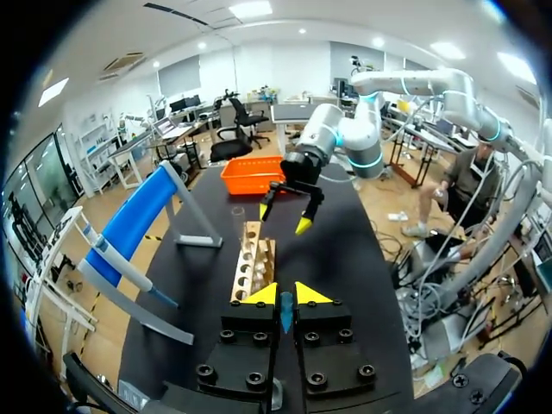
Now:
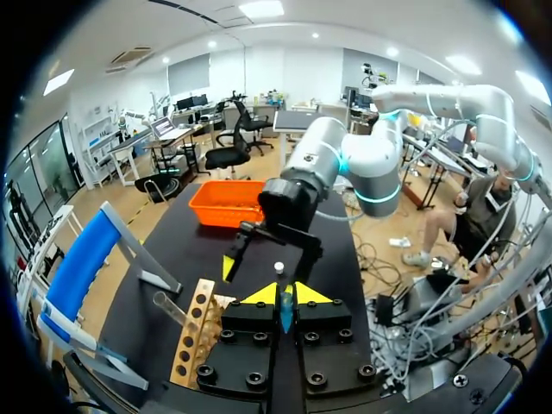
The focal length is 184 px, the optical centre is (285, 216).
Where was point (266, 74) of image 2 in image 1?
[257, 71]
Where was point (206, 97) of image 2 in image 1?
[199, 97]
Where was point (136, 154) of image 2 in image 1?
[134, 158]
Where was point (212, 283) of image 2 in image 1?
[258, 222]
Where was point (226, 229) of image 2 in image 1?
[252, 195]
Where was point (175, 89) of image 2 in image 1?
[167, 92]
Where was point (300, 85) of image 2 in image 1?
[290, 80]
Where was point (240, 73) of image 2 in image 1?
[230, 72]
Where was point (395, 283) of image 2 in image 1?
[397, 252]
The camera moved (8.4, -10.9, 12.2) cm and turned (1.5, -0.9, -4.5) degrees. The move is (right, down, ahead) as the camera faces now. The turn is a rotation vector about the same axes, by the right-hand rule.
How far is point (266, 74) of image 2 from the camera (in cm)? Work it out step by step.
Same point in image 1: (257, 71)
Lens distortion: too large to triangulate
Depth by eye ≈ 373.8 cm
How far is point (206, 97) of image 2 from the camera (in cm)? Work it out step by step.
Same point in image 1: (199, 97)
Lens distortion: too large to triangulate
Depth by eye ≈ 418.7 cm
